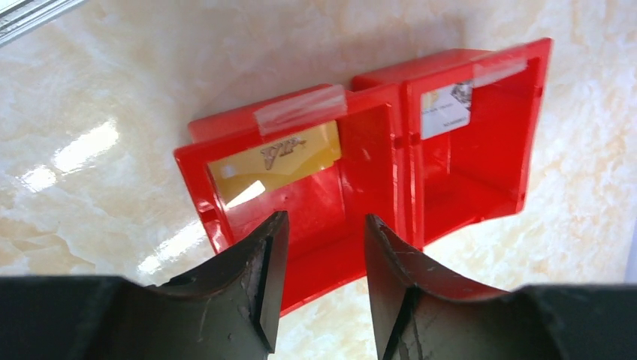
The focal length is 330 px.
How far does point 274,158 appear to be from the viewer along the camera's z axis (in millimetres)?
228

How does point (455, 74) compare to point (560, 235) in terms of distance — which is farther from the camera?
point (560, 235)

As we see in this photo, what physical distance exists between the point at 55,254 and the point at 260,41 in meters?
0.192

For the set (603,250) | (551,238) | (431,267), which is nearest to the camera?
(431,267)

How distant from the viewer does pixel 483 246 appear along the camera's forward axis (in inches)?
16.56

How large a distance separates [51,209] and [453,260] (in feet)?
1.304

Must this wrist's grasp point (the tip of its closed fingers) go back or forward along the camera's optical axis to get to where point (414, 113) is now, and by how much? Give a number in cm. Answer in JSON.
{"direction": "forward", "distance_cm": 3.4}

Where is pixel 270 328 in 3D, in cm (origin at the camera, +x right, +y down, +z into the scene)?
(-1.7, 4.7, 10.2)

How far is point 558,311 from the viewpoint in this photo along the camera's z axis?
1.22 inches

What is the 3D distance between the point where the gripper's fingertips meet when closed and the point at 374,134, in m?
0.079

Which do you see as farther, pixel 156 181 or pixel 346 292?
pixel 346 292

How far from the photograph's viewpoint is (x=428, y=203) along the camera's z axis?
0.328 m

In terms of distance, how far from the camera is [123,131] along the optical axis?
0.648 feet

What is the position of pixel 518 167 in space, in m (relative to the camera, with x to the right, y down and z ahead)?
(0.155, -0.010, 0.256)

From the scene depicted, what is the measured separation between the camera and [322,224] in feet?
0.949

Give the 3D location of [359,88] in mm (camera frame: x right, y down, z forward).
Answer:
(27, -69, 242)

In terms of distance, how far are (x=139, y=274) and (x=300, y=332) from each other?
0.174 m

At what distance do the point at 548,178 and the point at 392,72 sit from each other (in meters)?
0.320

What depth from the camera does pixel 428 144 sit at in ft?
0.993

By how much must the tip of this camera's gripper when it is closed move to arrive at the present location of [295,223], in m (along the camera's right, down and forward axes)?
(-0.024, 0.018, 0.128)

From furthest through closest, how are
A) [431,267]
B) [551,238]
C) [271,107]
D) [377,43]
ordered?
[551,238] → [377,43] → [271,107] → [431,267]

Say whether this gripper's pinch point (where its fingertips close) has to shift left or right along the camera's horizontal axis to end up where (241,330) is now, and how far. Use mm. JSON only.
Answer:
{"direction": "left", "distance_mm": 17}

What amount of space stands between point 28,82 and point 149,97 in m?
0.057

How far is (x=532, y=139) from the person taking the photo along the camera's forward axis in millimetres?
243

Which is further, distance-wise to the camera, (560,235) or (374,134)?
(560,235)

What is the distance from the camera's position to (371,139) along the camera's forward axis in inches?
8.24

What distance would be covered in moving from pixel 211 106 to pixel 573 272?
683 millimetres
